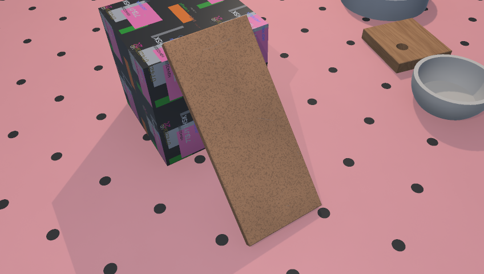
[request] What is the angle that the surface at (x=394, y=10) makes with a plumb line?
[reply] 0°
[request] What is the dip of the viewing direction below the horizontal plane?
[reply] 47°
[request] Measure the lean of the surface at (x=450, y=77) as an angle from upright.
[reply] 28°
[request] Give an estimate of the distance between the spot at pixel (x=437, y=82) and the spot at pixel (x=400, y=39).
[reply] 0.060 meters
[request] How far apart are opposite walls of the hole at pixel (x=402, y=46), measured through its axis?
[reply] 0.011 meters
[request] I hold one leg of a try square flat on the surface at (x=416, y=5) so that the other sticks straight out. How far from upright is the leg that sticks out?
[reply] 90°
